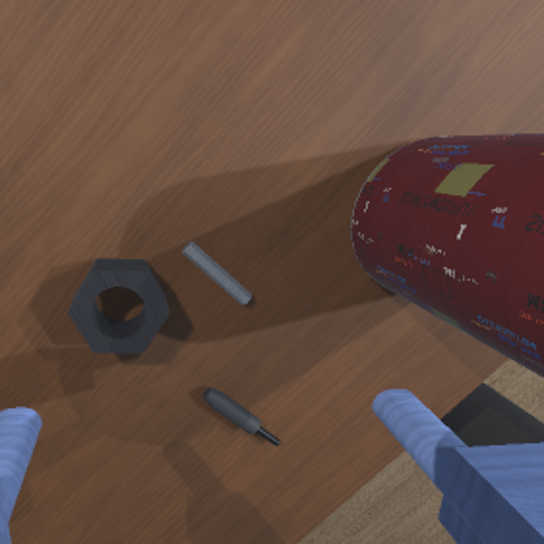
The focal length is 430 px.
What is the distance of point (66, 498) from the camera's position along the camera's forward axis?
0.21 m

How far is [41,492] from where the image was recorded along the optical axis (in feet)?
0.69

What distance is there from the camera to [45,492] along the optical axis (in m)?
0.21

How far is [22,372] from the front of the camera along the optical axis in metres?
0.19

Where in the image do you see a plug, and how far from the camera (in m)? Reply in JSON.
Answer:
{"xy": [237, 413], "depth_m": 0.220}

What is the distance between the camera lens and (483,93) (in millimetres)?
222

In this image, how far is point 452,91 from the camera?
0.712 ft

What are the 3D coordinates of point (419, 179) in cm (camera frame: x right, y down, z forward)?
(5.0, -3.3, 18.0)

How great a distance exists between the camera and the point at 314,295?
0.23 m

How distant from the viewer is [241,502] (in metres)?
0.25

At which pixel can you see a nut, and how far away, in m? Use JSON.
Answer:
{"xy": [109, 328], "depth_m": 0.185}
